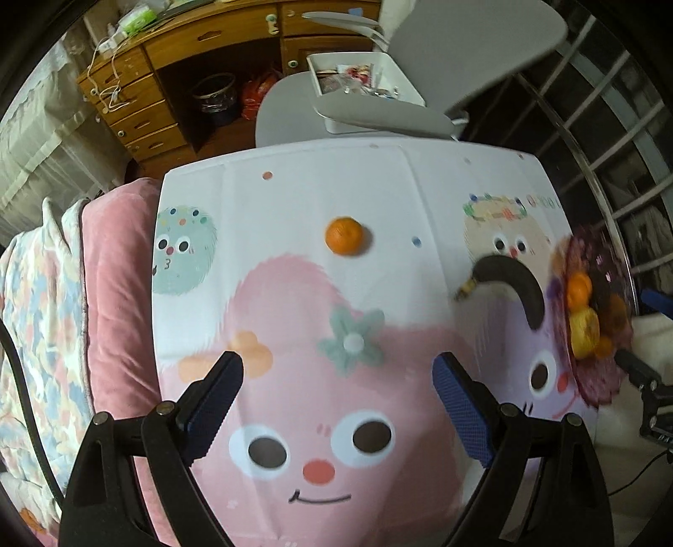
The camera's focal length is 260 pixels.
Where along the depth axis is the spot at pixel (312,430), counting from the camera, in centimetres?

23.6 centimetres or so.

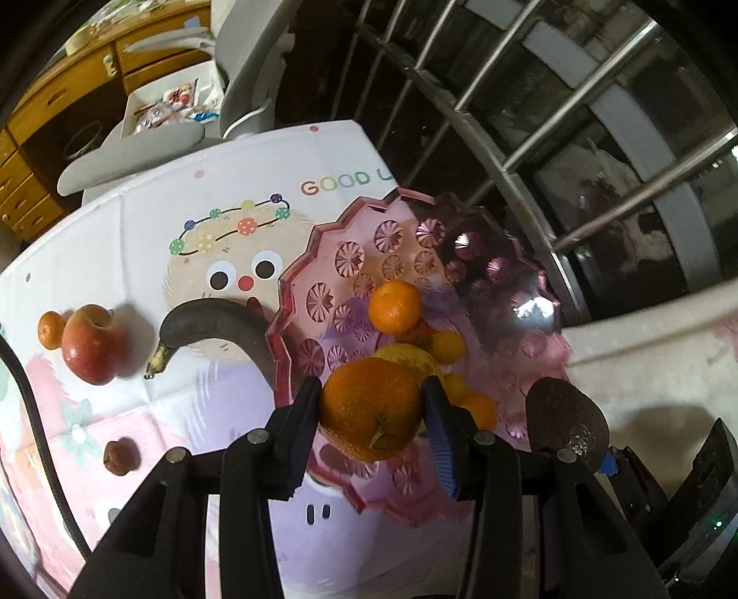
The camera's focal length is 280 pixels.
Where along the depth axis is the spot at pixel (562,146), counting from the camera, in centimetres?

23.9 centimetres or so.

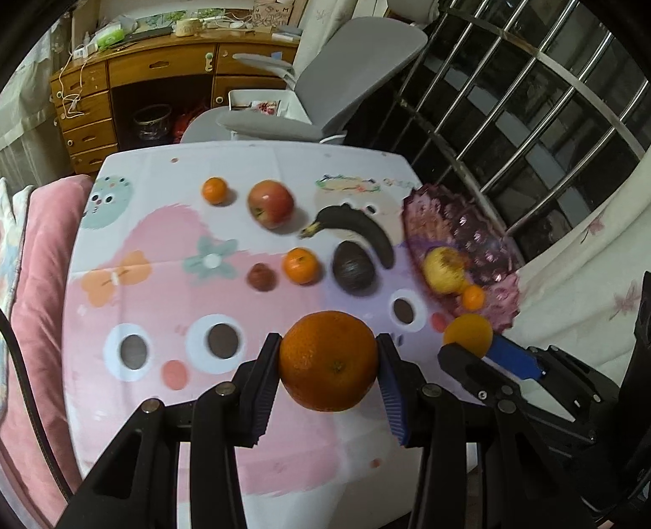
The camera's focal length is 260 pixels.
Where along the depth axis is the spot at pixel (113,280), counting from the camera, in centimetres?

25.1 centimetres or so.

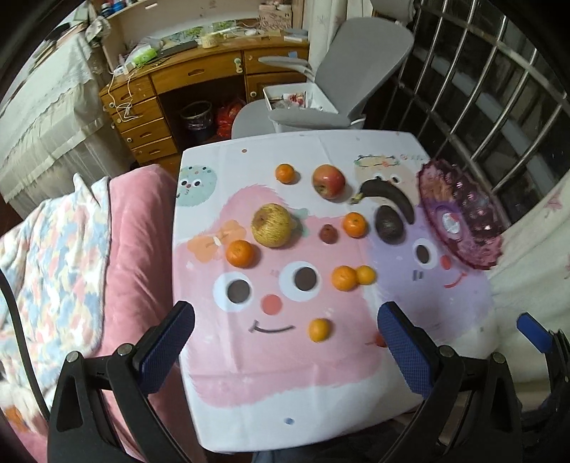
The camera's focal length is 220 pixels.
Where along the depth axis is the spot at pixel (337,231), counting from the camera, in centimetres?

39.6 centimetres or so.

